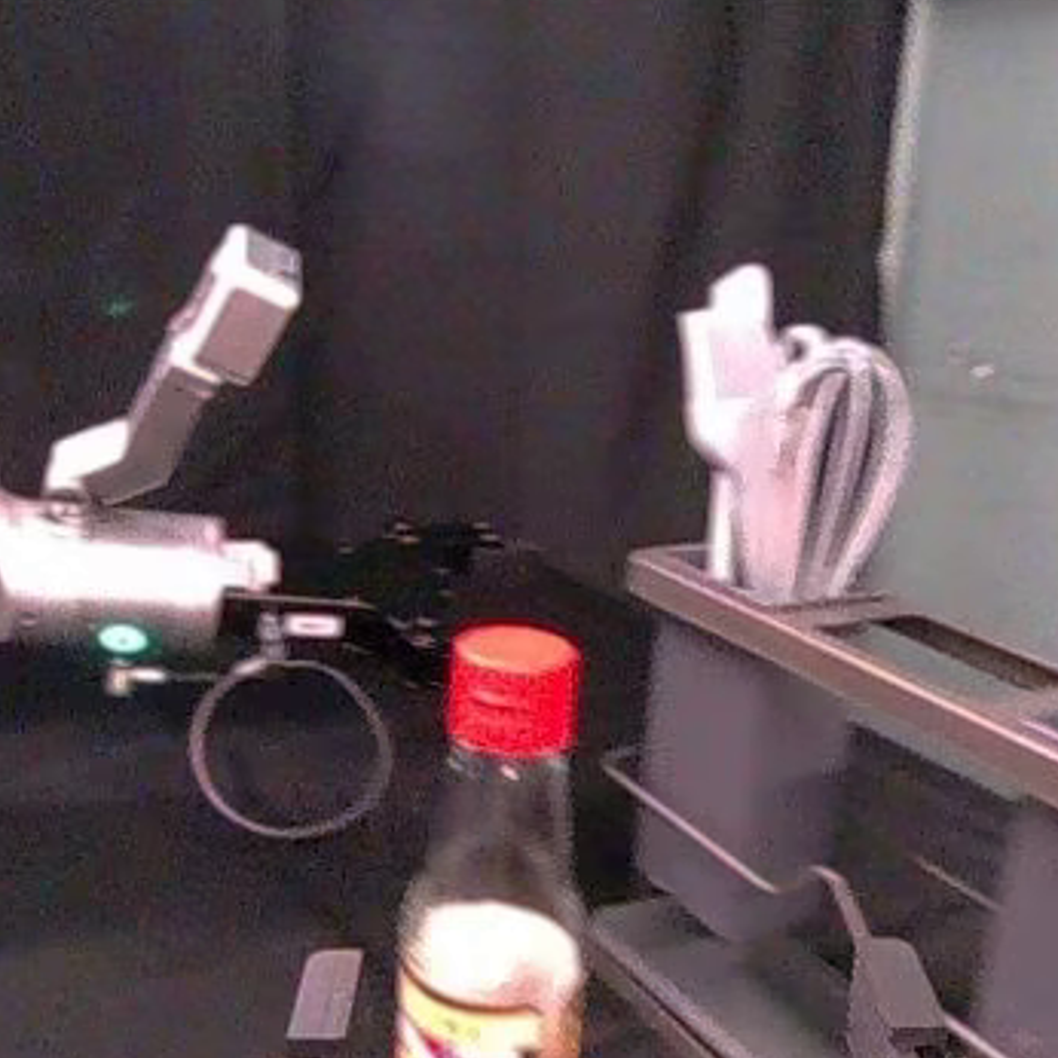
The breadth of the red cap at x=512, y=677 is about 1.2 inches.
